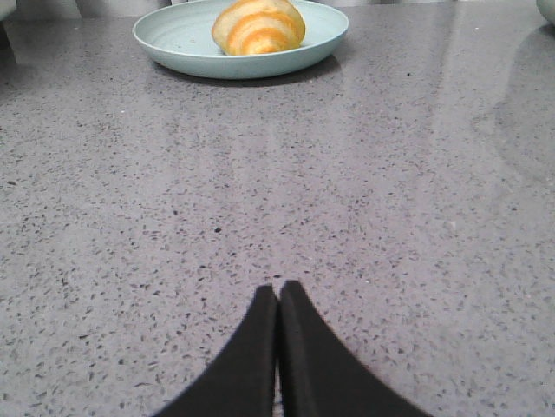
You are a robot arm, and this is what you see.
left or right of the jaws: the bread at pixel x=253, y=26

Left

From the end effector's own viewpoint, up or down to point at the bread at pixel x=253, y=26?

Up

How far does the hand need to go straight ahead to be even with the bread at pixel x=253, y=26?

29 centimeters

